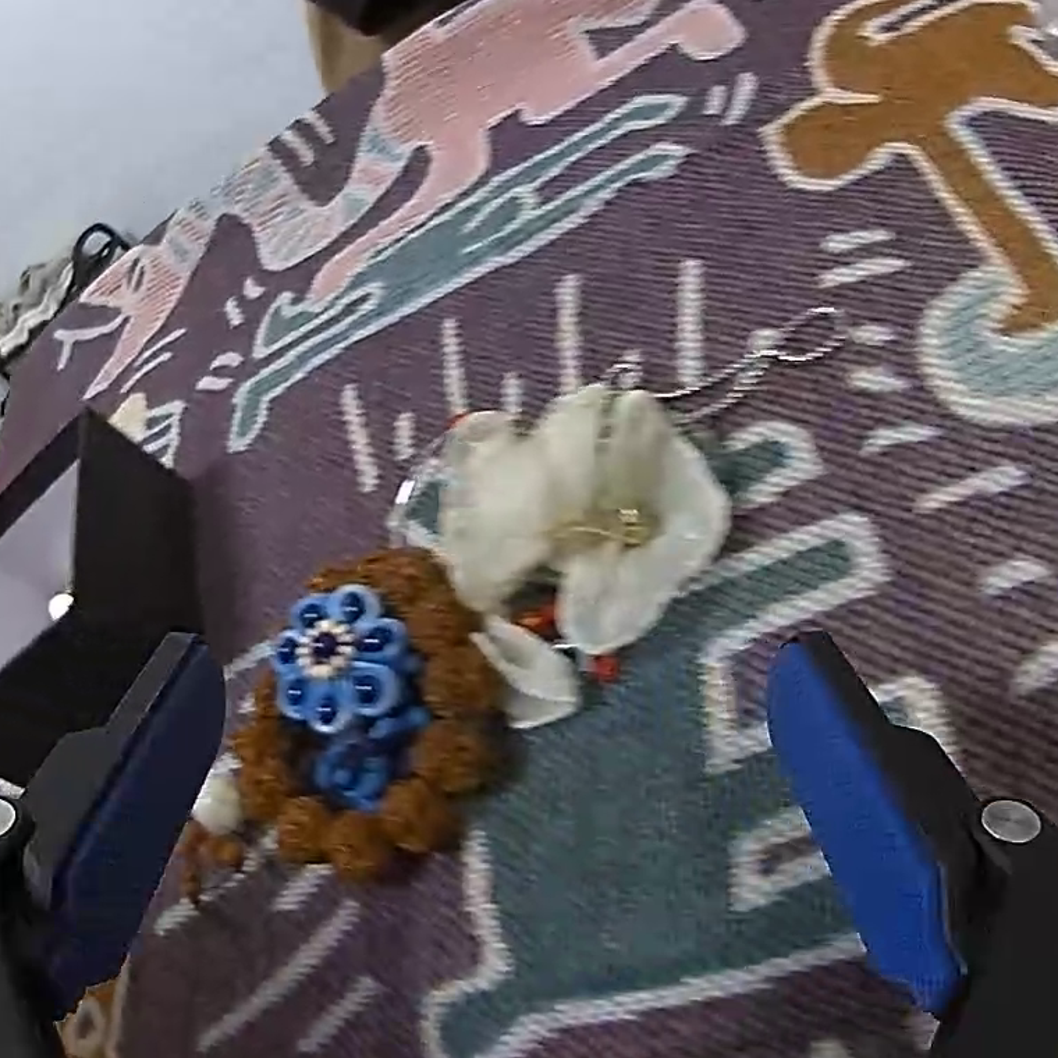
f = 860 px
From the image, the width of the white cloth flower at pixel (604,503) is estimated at seventy-two millimetres.
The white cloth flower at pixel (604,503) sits two hundred eight millimetres from the camera.
